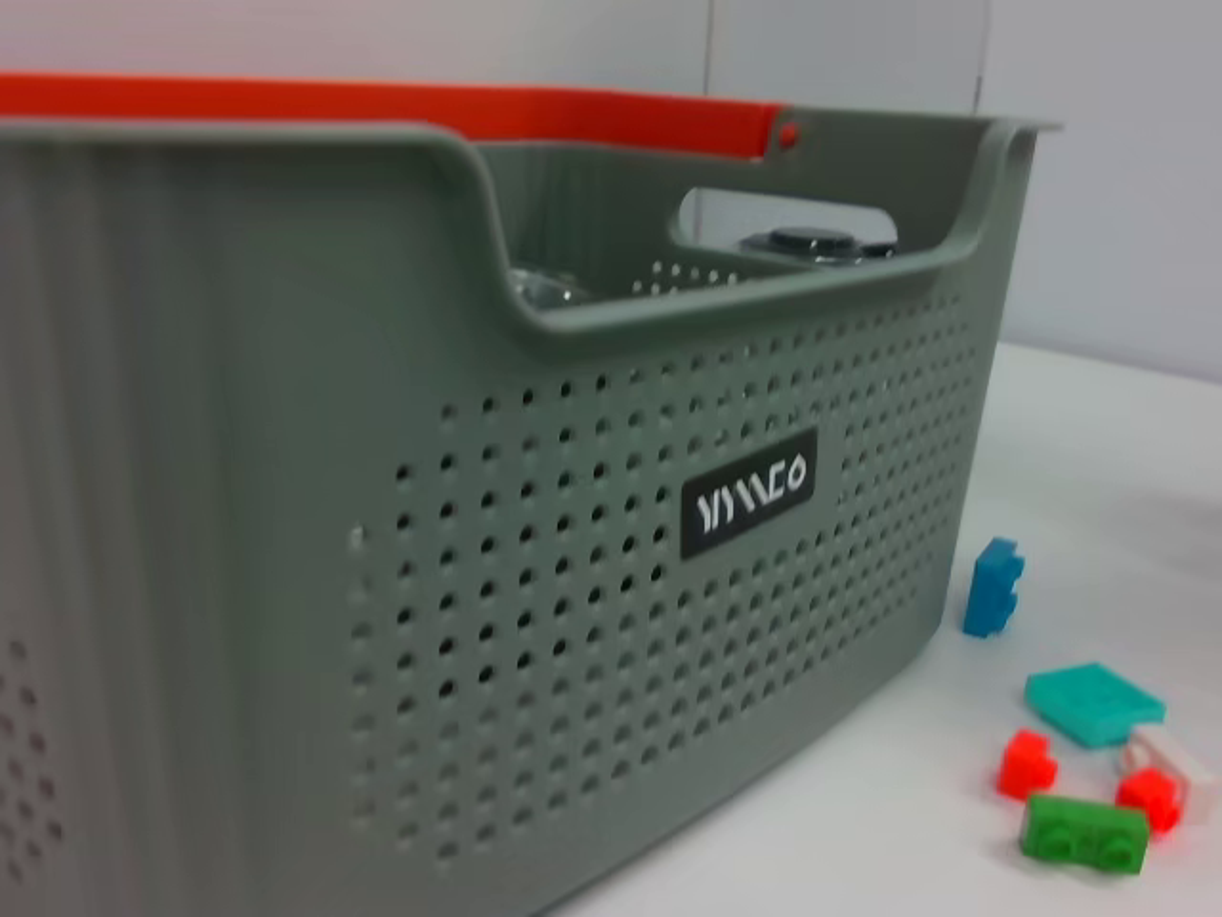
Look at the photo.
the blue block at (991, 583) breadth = 1.9cm
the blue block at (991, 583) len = 4.0cm
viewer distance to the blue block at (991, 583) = 45.0cm
